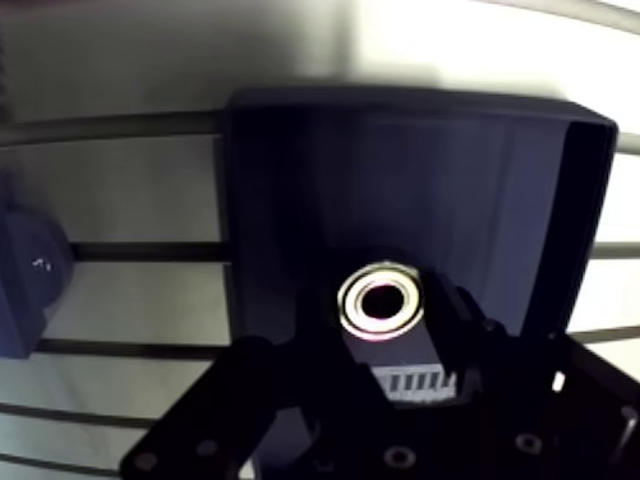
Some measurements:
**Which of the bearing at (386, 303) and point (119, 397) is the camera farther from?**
Point (119, 397) is more distant.

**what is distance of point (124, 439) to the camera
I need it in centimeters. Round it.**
It's 23 centimeters away.

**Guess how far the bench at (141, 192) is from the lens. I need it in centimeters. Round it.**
Depth: 17 centimeters.

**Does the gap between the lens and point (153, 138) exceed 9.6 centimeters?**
Yes

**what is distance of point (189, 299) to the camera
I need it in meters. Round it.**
0.19 meters or so.

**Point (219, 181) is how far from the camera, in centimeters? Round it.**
17 centimeters.

